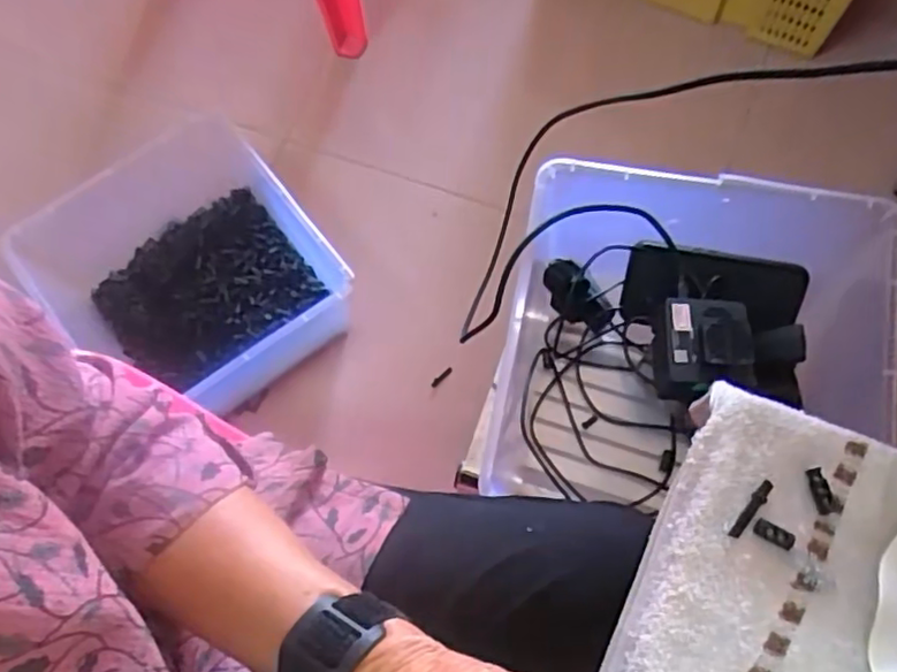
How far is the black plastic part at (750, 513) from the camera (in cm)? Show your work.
Edges: (770, 481), (730, 538)
True size ≈ 3.7 cm
Size in pixels = √((770 - 730)² + (538 - 481)²) = 70 px
Focal length ≈ 710 px
Distance = focal length · true size / size in pixels = 710 · 3.7 / 70 = 37.5 cm
